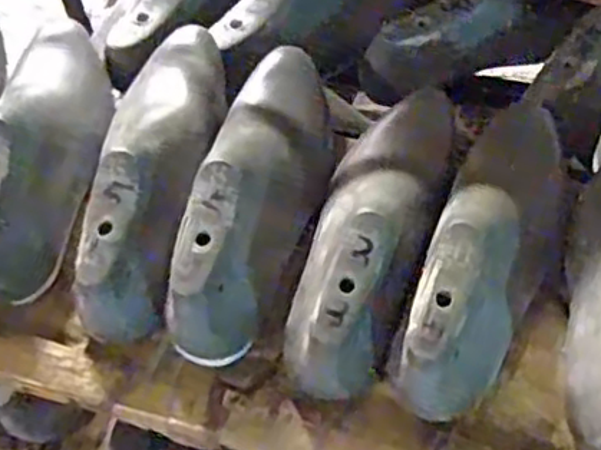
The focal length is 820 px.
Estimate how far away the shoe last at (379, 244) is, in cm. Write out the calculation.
Edges: (419, 90), (317, 400)
Real size ≈ 20.1 cm
Apparent size = √((419 - 317)² + (400 - 90)²) = 326 px
Distance = focal length × real size / apparent size = 820 × 20.1 / 326 = 50.6 cm
